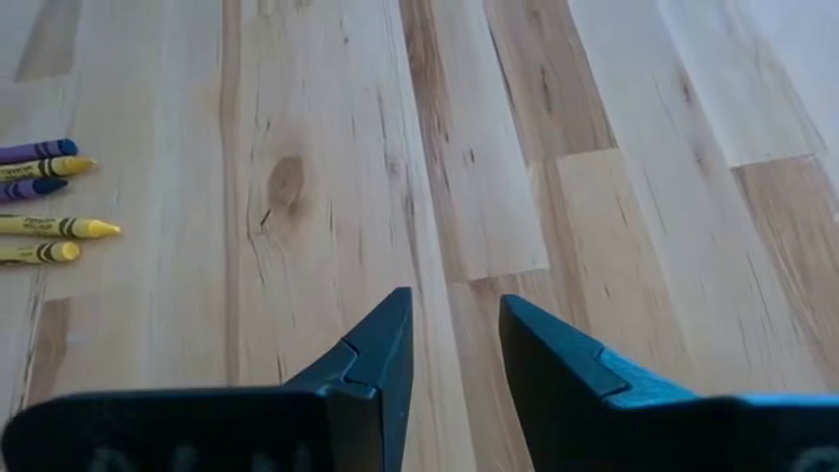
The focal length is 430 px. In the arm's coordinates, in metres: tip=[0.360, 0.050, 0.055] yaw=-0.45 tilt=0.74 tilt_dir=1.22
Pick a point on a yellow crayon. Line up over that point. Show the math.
Yellow crayon: pixel (80, 228)
Going straight down, the gripper lands at: (469, 341)
Gap right in the image ~ -0.172 m
Gap up in the image ~ 0.049 m
Image right, in the arm's axes = (cos(yaw), sin(yaw)) = (cos(-0.45), sin(-0.45)) = (0.900, -0.435)
Image up, in the arm's axes = (-sin(yaw), cos(yaw)) = (0.435, 0.900)
Move = gap right * image right + gap up * image up = -0.172 * (0.900, -0.435) + 0.049 * (0.435, 0.900) = (-0.133, 0.119) m
New position = tip + move = (0.360, 0.050) + (-0.133, 0.119) = (0.227, 0.169) m
Length of the move = sqrt((-0.133)**2 + 0.119**2) = 0.178 m
Lined up to begin with (within 0.02 m)? 0.178 >= 0.02, so no
